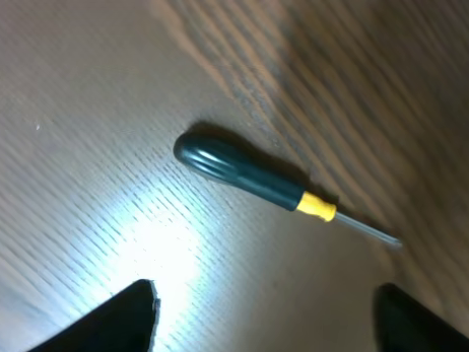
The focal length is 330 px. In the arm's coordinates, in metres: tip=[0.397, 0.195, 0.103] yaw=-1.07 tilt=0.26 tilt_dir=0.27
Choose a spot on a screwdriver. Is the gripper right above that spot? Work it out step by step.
Screwdriver: pixel (216, 158)
Going straight down, the gripper lands at: (255, 199)
Gap right in the image ~ -0.022 m
Gap up in the image ~ 0.028 m
Image right, in the arm's axes = (cos(yaw), sin(yaw)) = (cos(-1.07), sin(-1.07)) = (0.480, -0.877)
Image up, in the arm's axes = (-sin(yaw), cos(yaw)) = (0.877, 0.480)
Move = gap right * image right + gap up * image up = -0.022 * (0.480, -0.877) + 0.028 * (0.877, 0.480) = (0.014, 0.033) m
Goal = tip + move = (0.397, 0.195) + (0.014, 0.033) = (0.411, 0.228) m
Distance to move = sqrt(0.014**2 + 0.033**2) = 0.036 m
Lined up (within 0.02 m)? 0.036 >= 0.02, so no
